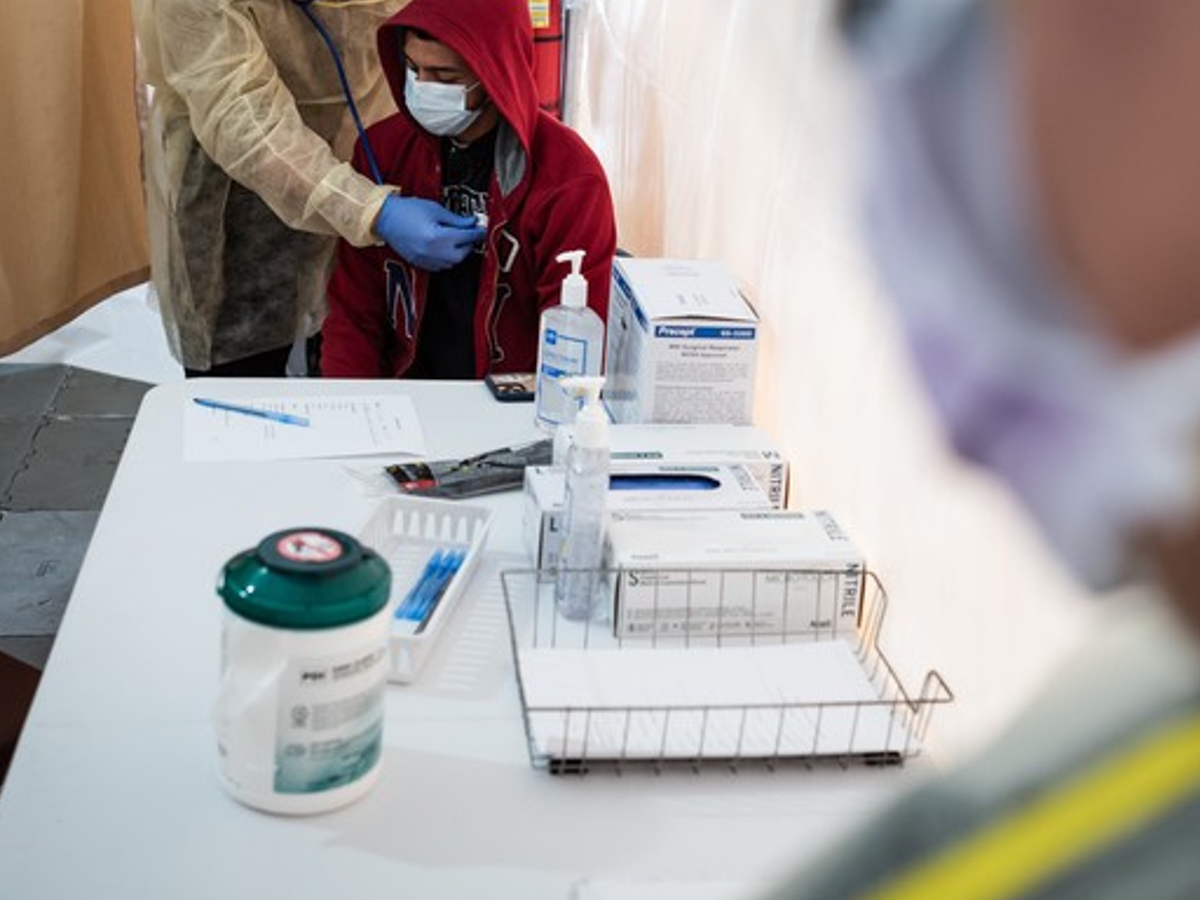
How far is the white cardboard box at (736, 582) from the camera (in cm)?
145.8
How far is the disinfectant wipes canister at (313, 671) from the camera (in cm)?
113.7
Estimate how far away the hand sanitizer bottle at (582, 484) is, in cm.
148.1
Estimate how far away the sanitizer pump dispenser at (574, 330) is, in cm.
191.8
